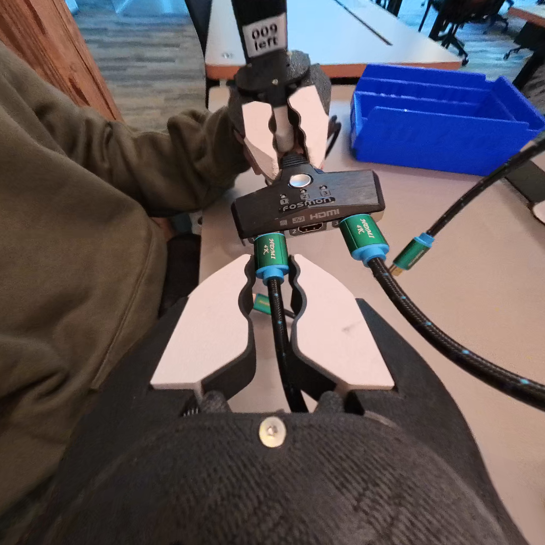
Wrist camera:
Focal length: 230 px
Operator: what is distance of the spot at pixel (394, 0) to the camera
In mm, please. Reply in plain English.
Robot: The depth at the spot at pixel (394, 0) is 2730 millimetres.
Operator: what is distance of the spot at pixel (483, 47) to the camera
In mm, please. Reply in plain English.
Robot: The depth at the spot at pixel (483, 47) is 3180 millimetres.
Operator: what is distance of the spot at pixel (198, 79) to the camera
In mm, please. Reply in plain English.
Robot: The depth at the spot at pixel (198, 79) is 2435 millimetres.
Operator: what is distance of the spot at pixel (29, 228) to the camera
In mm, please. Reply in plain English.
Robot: The depth at the spot at pixel (29, 228) is 201 millimetres.
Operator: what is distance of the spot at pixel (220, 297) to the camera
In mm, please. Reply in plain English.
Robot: The depth at the spot at pixel (220, 297) is 94 millimetres.
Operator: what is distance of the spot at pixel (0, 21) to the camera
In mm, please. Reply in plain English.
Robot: The depth at the spot at pixel (0, 21) is 478 millimetres.
